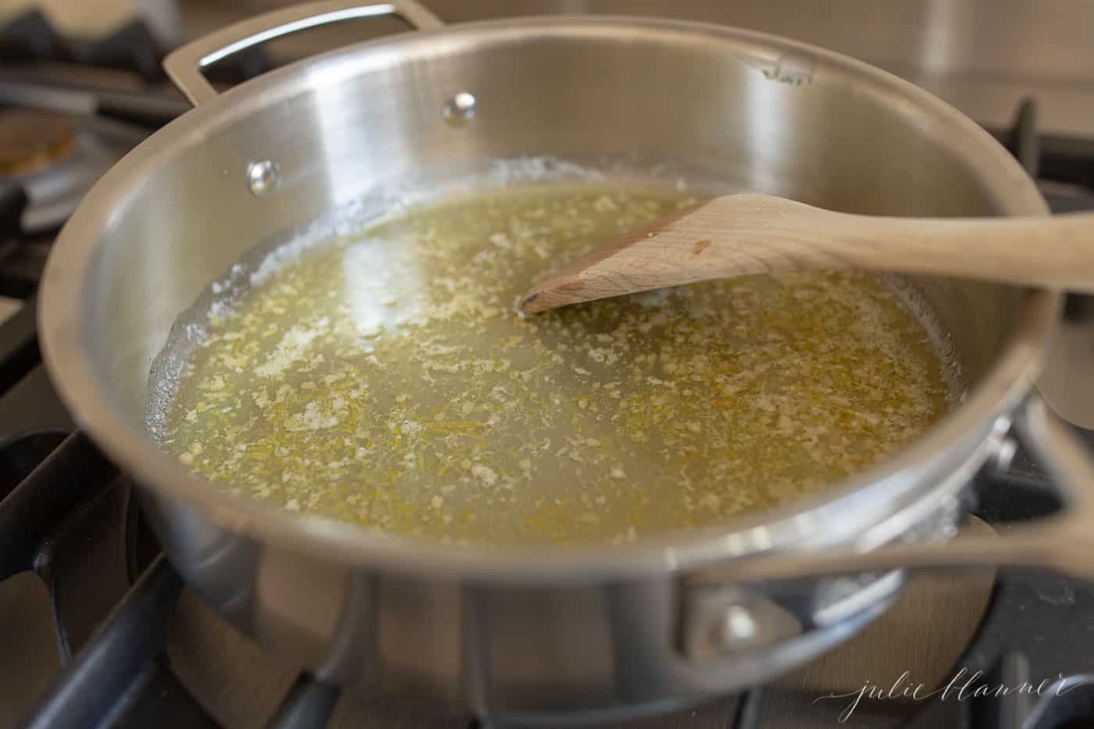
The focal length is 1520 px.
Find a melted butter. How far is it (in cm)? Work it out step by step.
Position in the image: (546, 394)
Edge pixels: (180, 389), (945, 384)
Apparent size = sqrt((945 - 180)^2 + (389 - 384)^2) = 765 px
Real size: about 24.0 cm
Depth = focal length * real size / apparent size = 1520 * 24.0 / 765 = 47.7 cm
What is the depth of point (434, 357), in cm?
49.5
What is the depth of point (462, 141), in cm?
56.3
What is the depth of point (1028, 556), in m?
0.32
